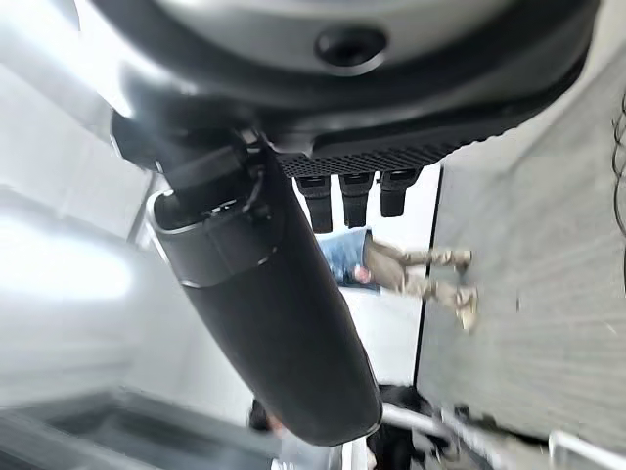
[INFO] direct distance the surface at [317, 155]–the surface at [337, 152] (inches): 0.2
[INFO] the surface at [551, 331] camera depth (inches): 44.1
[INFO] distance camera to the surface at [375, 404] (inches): 3.9
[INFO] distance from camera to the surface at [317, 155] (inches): 2.6
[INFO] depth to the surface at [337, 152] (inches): 2.6
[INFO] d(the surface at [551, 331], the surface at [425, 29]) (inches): 56.9
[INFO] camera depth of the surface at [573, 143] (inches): 43.2
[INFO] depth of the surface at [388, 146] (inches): 2.5
